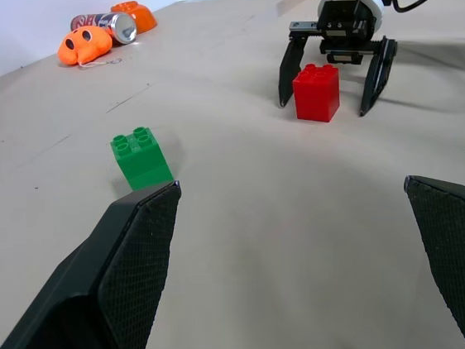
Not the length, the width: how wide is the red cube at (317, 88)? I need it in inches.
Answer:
1.5 in
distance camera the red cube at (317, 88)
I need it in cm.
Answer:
26.4 cm
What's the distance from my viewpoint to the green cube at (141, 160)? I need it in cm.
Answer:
23.5 cm
